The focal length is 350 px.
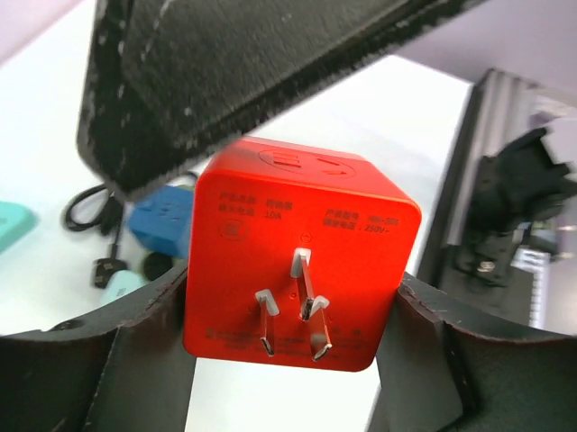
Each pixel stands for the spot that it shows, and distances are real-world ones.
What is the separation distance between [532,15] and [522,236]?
35.5 cm

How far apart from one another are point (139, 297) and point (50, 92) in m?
0.594

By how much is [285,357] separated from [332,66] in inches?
3.46

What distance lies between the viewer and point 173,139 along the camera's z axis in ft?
0.207

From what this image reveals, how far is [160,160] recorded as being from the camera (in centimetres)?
6.5

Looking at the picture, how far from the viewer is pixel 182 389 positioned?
0.105 meters

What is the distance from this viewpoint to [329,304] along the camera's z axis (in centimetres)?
10.5

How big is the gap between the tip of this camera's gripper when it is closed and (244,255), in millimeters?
53

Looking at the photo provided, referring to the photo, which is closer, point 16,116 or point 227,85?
point 227,85

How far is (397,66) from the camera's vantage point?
24.68 inches

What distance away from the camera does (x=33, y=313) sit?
15.50 inches

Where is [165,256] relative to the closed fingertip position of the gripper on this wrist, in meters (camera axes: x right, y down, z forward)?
(-0.144, 0.025, 0.256)

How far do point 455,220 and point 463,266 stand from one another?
0.075m

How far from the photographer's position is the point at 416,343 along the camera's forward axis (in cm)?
8.5

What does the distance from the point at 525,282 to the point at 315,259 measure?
1.527 ft

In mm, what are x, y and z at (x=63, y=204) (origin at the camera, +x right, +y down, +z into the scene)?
(-298, -18, 456)

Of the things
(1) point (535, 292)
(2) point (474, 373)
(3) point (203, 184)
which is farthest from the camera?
(1) point (535, 292)

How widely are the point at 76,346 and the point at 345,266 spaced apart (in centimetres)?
6.8

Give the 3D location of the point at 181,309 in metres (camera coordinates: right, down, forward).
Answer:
(-0.032, 0.027, 0.104)

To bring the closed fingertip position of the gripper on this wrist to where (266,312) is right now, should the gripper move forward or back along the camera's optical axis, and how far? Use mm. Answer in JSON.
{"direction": "back", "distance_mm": 48}

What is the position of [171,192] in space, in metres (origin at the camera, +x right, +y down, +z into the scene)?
(-0.128, -0.028, 0.375)

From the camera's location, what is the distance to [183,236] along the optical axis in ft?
1.179

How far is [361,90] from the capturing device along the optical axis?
591mm

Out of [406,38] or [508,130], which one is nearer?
[406,38]

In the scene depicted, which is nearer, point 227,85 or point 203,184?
point 227,85

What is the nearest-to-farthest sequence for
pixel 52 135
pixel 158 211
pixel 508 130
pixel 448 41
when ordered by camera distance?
pixel 158 211, pixel 52 135, pixel 508 130, pixel 448 41

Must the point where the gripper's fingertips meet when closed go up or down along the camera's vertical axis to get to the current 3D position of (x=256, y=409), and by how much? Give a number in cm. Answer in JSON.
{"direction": "down", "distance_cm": 18.4}
